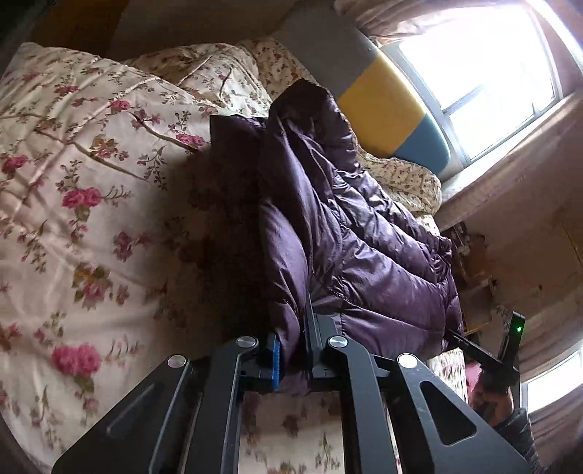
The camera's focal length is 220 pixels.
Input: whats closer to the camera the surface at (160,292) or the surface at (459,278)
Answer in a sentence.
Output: It looks like the surface at (160,292) is nearer.
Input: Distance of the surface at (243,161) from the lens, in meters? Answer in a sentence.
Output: I'd estimate 0.165 meters.
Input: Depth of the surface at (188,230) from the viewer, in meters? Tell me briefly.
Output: Somewhere near 0.153 meters.
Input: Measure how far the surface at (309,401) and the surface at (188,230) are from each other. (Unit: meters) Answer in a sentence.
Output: They're about 0.161 meters apart.
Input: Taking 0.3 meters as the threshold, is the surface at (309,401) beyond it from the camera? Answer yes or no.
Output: No
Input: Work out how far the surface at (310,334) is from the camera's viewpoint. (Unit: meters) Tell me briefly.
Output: About 0.088 meters from the camera.
